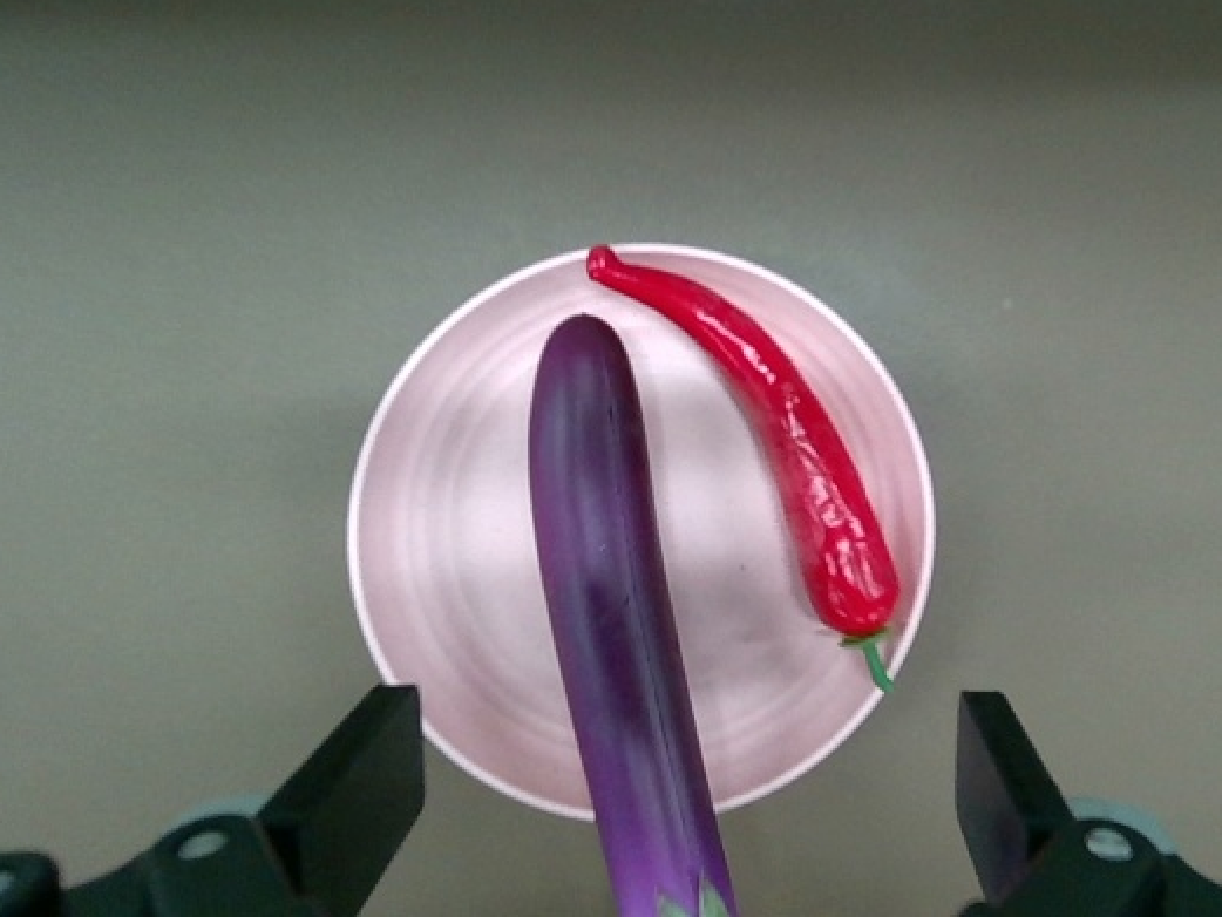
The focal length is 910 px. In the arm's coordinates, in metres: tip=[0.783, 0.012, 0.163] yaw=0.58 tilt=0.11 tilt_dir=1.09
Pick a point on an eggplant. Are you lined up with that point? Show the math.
Eggplant: at (608, 568)
Going straight down, the gripper lands at: (681, 519)
Error right in the picture ≈ -0.023 m
Error up in the picture ≈ -0.004 m
Picture right, in the arm's axes = (cos(yaw), sin(yaw)) = (cos(0.58), sin(0.58)) = (0.836, 0.548)
Picture up, in the arm's axes = (-sin(yaw), cos(yaw)) = (-0.548, 0.836)
Move = error right × picture right + error up × picture up = -0.023 × (0.836, 0.548) + (-0.004) × (-0.548, 0.836) = (-0.017, -0.016) m
Target = tip + move = (0.783, 0.012) + (-0.017, -0.016) = (0.766, -0.004) m
Length of the move = √((-0.017)² + (-0.016)²) = 0.023 m
Lined up (within 0.02 m)? 0.023 ≥ 0.02, so no
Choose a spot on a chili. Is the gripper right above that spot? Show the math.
Chili: at (779, 437)
Going straight down, the gripper lands at: (681, 519)
Error right in the picture ≈ 0.036 m
Error up in the picture ≈ 0.031 m
Picture right, in the arm's axes = (cos(yaw), sin(yaw)) = (cos(0.58), sin(0.58)) = (0.836, 0.548)
Picture up, in the arm's axes = (-sin(yaw), cos(yaw)) = (-0.548, 0.836)
Move = error right × picture right + error up × picture up = 0.036 × (0.836, 0.548) + 0.031 × (-0.548, 0.836) = (0.013, 0.046) m
Target = tip + move = (0.783, 0.012) + (0.013, 0.046) = (0.796, 0.058) m
Length of the move = √(0.013² + 0.046²) = 0.048 m
Lined up (within 0.02 m)? 0.048 ≥ 0.02, so no
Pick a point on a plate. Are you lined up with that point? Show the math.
Plate: at (451, 498)
Going straight down, the gripper lands at: (681, 519)
Error right in the picture ≈ -0.081 m
Error up in the picture ≈ 0.011 m
Picture right, in the arm's axes = (cos(yaw), sin(yaw)) = (cos(0.58), sin(0.58)) = (0.836, 0.548)
Picture up, in the arm's axes = (-sin(yaw), cos(yaw)) = (-0.548, 0.836)
Move = error right × picture right + error up × picture up = -0.081 × (0.836, 0.548) + 0.011 × (-0.548, 0.836) = (-0.074, -0.035) m
Target = tip + move = (0.783, 0.012) + (-0.074, -0.035) = (0.709, -0.023) m
Length of the move = √((-0.074)² + (-0.035)²) = 0.082 m
Lined up (within 0.02 m)? 0.082 ≥ 0.02, so no
